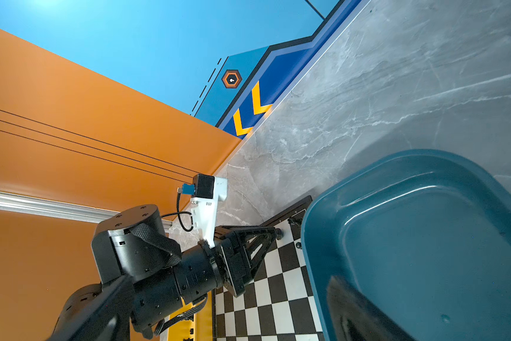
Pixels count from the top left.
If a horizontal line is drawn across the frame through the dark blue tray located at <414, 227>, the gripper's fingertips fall below it.
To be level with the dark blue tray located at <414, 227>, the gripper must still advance 9.8 centimeters.
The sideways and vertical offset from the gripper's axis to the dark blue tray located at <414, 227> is 19.5 centimeters to the right and 5.4 centimeters down.
